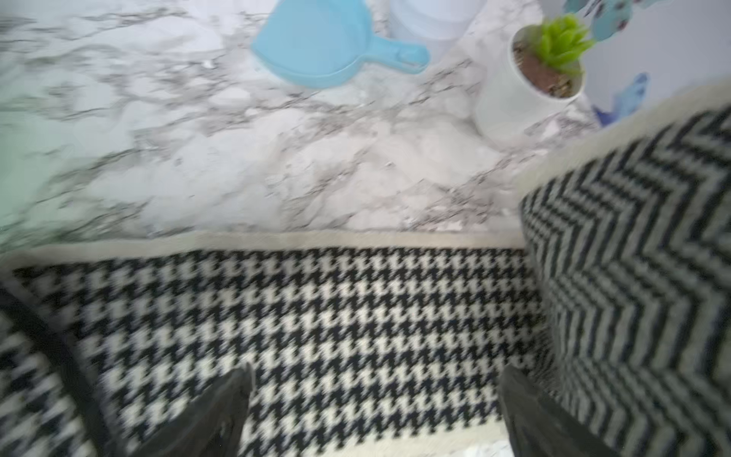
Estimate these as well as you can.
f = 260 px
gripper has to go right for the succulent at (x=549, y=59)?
yes
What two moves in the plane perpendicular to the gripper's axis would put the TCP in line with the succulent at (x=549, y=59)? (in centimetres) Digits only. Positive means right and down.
18.2, -11.7
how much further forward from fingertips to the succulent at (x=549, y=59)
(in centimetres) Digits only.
24.1
